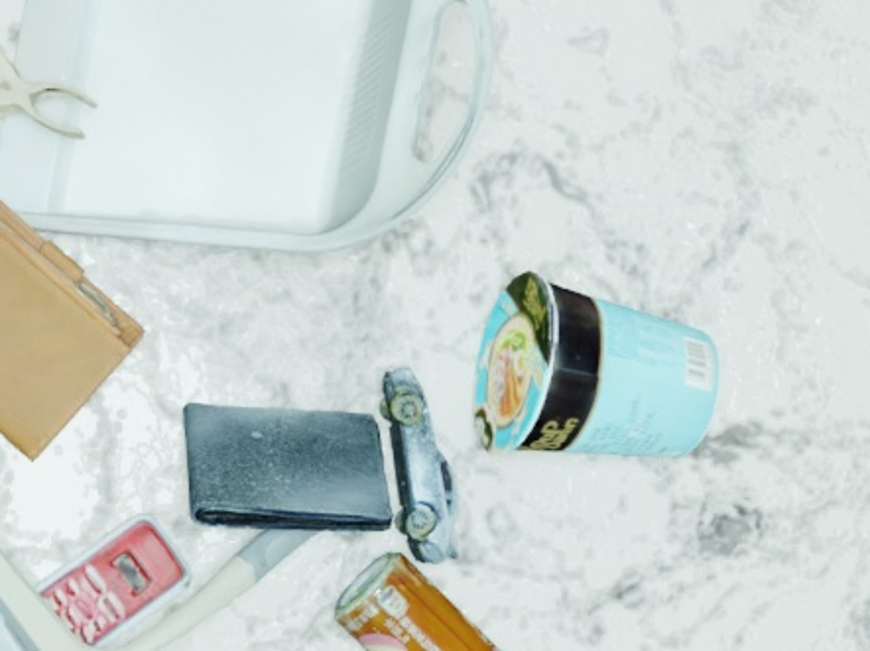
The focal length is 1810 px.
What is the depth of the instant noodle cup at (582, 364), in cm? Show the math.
Edges: (476, 368), (720, 368)
Actual span ≈ 14.5 cm
Apparent span = 720 − 476 = 244 px
Distance = focal length × actual span / apparent span = 1810 × 14.5 / 244 = 107.6 cm
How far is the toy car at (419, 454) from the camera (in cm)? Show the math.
Edges: (405, 367), (433, 562)
Actual span ≈ 11.9 cm
Apparent span = √((433 − 405)² + (562 − 367)²) = 197 px
Distance = focal length × actual span / apparent span = 1810 × 11.9 / 197 = 109.3 cm
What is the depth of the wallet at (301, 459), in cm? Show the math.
Edges: (186, 461), (386, 473)
Actual span ≈ 11.9 cm
Apparent span = √((386 − 186)² + (473 − 461)²) = 200 px
Distance = focal length × actual span / apparent span = 1810 × 11.9 / 200 = 107.7 cm
